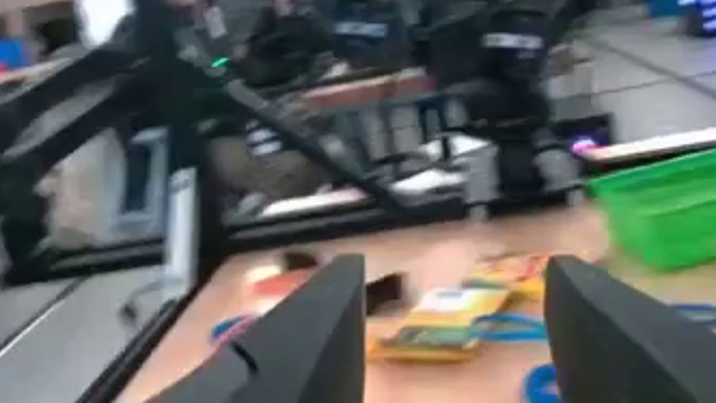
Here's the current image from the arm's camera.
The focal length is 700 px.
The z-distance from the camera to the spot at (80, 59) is 91 cm.
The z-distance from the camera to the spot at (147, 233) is 91 cm.
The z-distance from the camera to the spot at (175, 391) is 7 cm.
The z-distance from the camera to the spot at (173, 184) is 80 cm.
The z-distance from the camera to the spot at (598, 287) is 9 cm.
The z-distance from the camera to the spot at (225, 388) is 7 cm.
